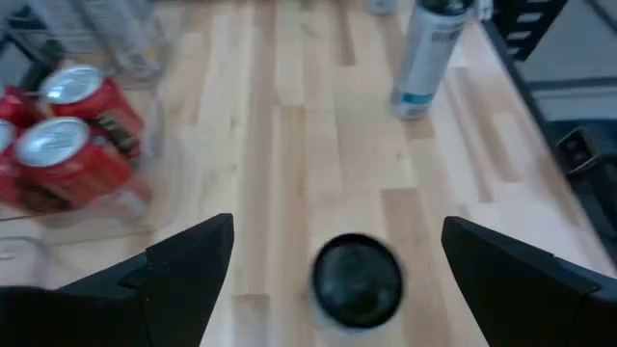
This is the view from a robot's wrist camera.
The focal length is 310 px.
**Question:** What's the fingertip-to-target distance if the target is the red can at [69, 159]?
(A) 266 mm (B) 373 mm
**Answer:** A

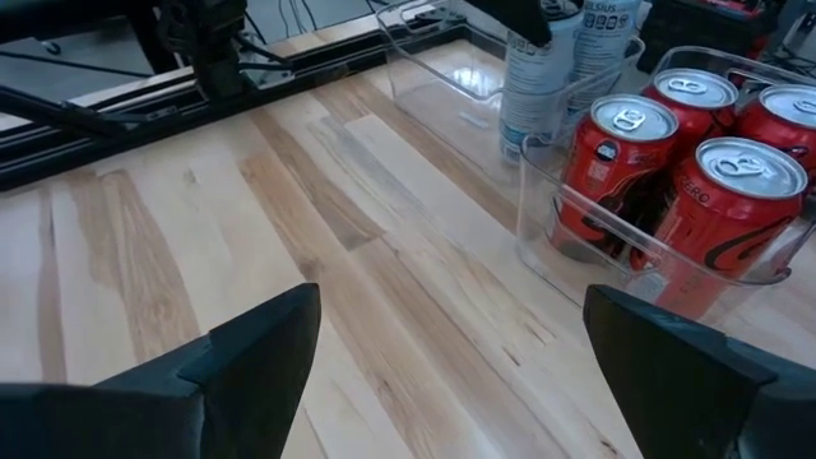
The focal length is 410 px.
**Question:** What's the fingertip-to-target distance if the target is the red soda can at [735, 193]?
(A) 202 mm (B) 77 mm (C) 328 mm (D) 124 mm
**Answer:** A

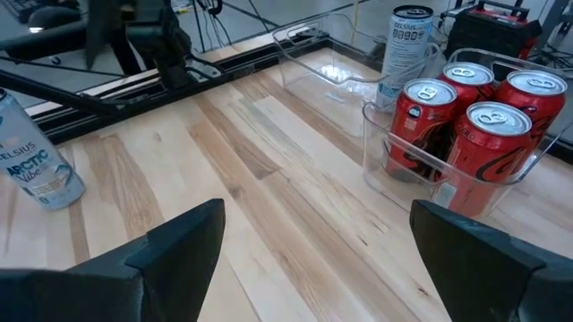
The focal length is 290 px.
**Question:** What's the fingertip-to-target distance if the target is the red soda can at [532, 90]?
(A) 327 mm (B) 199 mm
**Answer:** A

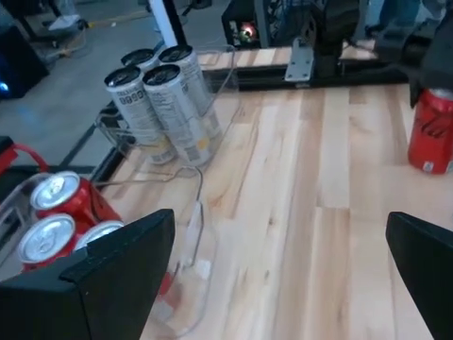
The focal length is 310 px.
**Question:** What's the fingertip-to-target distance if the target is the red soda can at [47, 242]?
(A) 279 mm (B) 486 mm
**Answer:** A

